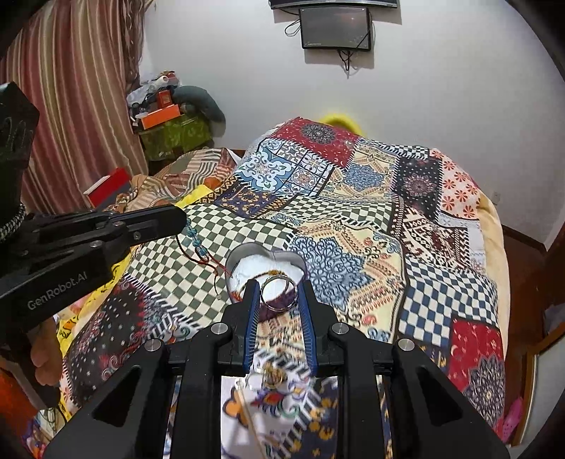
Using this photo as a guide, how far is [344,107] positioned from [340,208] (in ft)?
3.51

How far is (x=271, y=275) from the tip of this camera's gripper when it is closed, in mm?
132

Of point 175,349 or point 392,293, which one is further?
point 392,293

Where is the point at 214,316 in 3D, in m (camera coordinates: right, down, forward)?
(-0.076, 0.103, 0.251)

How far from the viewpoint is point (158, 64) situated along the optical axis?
4.428 feet

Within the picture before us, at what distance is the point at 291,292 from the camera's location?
232 millimetres

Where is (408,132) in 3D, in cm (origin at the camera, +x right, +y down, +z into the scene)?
(81.0, -61.4, 104.3)

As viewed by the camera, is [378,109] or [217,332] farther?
[378,109]

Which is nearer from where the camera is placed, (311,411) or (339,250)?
(311,411)

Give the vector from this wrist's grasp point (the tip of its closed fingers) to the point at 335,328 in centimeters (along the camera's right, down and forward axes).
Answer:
(2.2, 0.0, -5.3)

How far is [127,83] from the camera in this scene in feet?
4.11

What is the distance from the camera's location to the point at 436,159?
1.664 feet

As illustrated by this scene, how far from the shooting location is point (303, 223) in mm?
364

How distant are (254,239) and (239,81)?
57.92 inches

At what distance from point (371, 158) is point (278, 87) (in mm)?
1008

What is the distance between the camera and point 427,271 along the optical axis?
259mm

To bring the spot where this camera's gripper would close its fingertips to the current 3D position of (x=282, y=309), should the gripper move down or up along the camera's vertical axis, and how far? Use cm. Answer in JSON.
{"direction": "down", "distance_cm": 5.0}

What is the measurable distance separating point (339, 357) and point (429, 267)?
290 millimetres

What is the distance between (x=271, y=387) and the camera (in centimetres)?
16.1

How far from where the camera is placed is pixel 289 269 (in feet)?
0.85

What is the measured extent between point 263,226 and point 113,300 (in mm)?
277

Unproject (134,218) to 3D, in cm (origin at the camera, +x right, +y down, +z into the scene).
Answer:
(-8.3, -0.9, 10.9)

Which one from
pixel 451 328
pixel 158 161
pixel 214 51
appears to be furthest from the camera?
pixel 158 161

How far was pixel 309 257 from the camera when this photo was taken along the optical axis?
0.29 meters

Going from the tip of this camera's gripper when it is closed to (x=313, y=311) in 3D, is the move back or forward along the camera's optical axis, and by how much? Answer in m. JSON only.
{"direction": "back", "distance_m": 0.038}

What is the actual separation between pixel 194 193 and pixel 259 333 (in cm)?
50.1

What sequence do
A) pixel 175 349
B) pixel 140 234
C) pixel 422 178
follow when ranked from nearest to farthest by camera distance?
pixel 175 349
pixel 140 234
pixel 422 178
